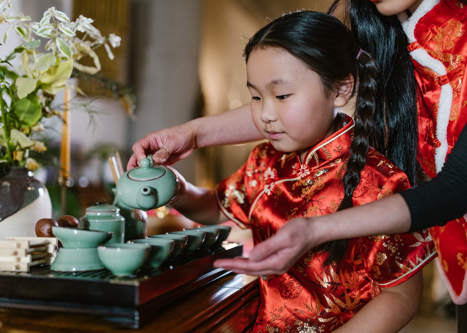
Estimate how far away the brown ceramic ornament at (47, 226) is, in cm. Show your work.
Edge pixels: (35, 225), (58, 225)
True size ≈ 5.2 cm
Size in the image = 58 − 35 = 23 px
Focal length ≈ 400 px
Depth = focal length × true size / size in the image = 400 × 5.2 / 23 = 90.4 cm
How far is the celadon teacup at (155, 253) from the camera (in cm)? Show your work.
Edge pixels: (127, 242), (174, 244)
True size ≈ 8.9 cm
Size in the image = √((174 − 127)² + (244 − 242)²) = 47 px
Depth = focal length × true size / size in the image = 400 × 8.9 / 47 = 75.7 cm
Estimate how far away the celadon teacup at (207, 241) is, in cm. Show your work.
Edge pixels: (185, 230), (219, 230)
True size ≈ 9.0 cm
Size in the image = 219 − 185 = 34 px
Depth = focal length × true size / size in the image = 400 × 9.0 / 34 = 105.9 cm
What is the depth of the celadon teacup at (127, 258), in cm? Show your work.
Edge pixels: (97, 249), (150, 249)
True size ≈ 9.0 cm
Size in the image = 150 − 97 = 53 px
Depth = focal length × true size / size in the image = 400 × 9.0 / 53 = 67.9 cm
